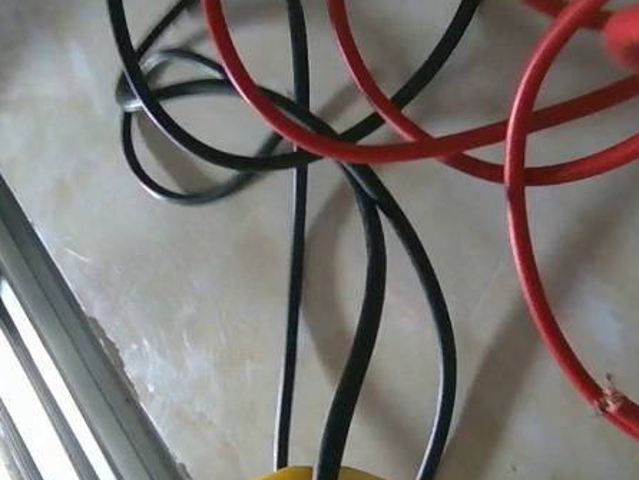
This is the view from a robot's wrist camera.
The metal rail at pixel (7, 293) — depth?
0.201 metres
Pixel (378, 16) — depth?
0.120 metres
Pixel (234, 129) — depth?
0.142 metres
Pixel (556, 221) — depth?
0.101 metres
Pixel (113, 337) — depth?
0.171 metres
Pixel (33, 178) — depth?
0.193 metres
